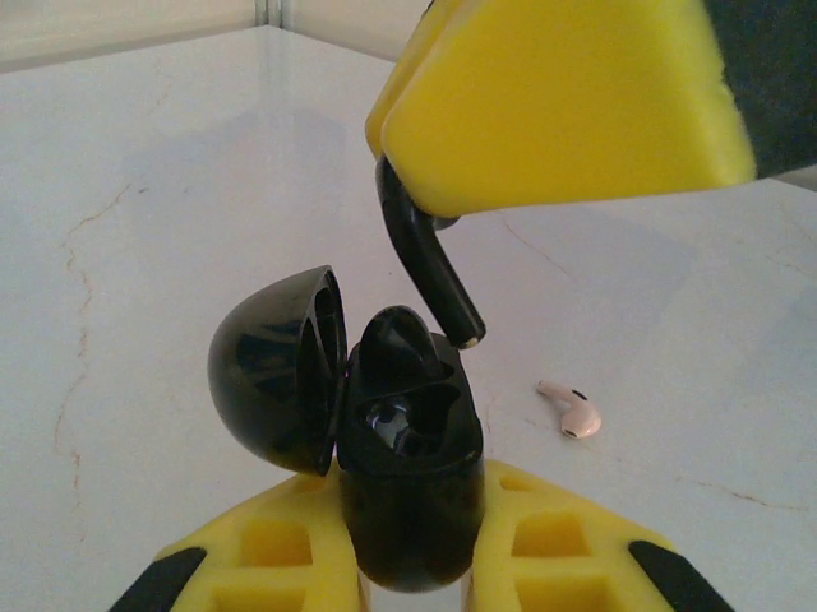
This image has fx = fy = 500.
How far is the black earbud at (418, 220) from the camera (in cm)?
7.1
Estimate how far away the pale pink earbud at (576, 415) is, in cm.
21.6
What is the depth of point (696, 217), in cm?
40.8
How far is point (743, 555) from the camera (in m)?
0.186
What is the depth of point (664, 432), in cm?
22.5
